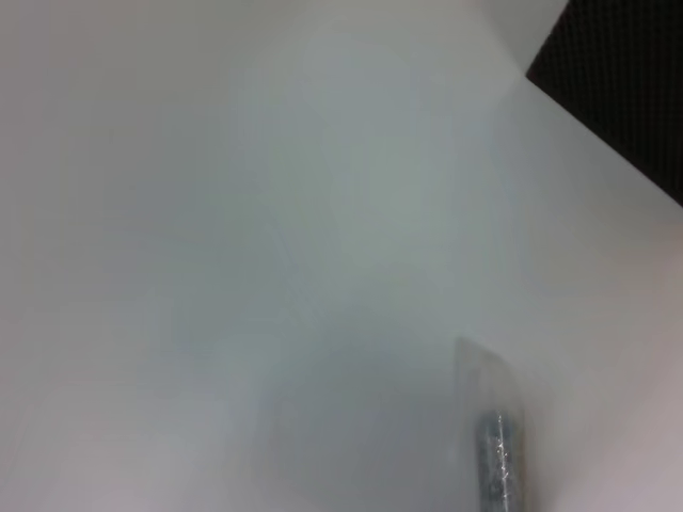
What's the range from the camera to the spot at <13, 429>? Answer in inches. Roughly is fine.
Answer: 8 inches.
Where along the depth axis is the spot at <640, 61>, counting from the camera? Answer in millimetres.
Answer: 165 millimetres.
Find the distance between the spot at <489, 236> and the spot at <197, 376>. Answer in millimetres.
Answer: 99 millimetres.
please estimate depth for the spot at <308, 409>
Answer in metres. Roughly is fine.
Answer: 0.19 metres.
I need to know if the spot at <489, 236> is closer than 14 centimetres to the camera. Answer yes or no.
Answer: No.
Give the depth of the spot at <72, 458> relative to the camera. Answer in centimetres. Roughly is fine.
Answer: 19 centimetres.
